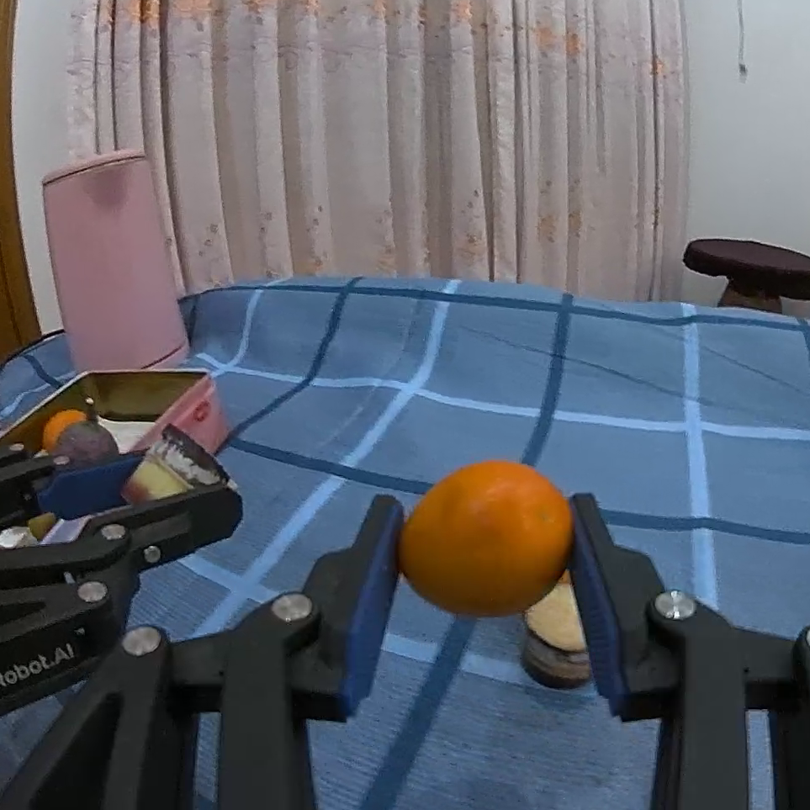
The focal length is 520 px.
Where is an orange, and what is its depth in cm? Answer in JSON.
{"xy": [487, 537], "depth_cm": 9.8}
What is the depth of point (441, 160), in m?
1.41
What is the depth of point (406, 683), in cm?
17.5
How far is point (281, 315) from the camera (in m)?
0.48
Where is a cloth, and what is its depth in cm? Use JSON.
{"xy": [748, 410], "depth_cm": 33.8}
